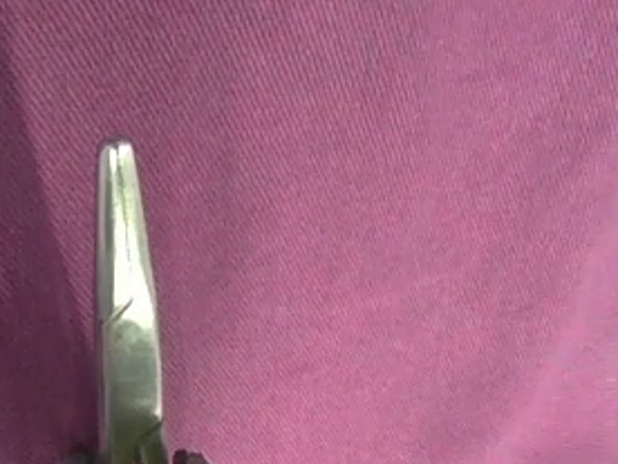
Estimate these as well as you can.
1. What's the as-the-crow-flies distance from the slim steel instrument at pixel 124,294 to pixel 128,153?
1.8cm
2. Please tell me the depth of pixel 325,106 as seen from the camera.
13.7cm
3. What depth would a depth sensor at the camera report for the slim steel instrument at pixel 124,294?
12.0cm
4. what is distance of pixel 19,312 to the camera
12.1cm
5. Let me know the depth of pixel 193,243.
13.4cm
6. By what amount is pixel 225,339 deeper than pixel 128,153?
3.2cm
7. Compute the depth of pixel 408,137 in camera coordinates.
14.9cm
8. Tell me the distance from the camera to pixel 274,366.
15.6cm
